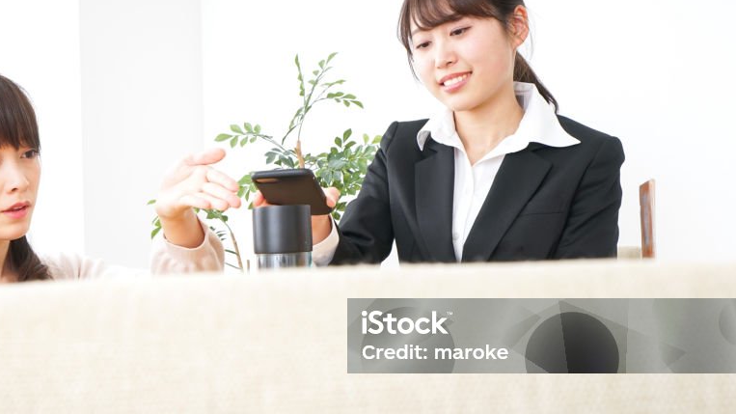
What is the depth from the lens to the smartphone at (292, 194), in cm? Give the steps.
Opposite edges: (251, 178), (326, 197)
True span across the view: about 9.8 cm
Span in pixels = sqrt((326 - 251)^2 + (197 - 178)^2) = 77 px
Focal length: about 820 px
Distance = focal length * true span / span in pixels = 820 * 9.8 / 77 = 104.4 cm
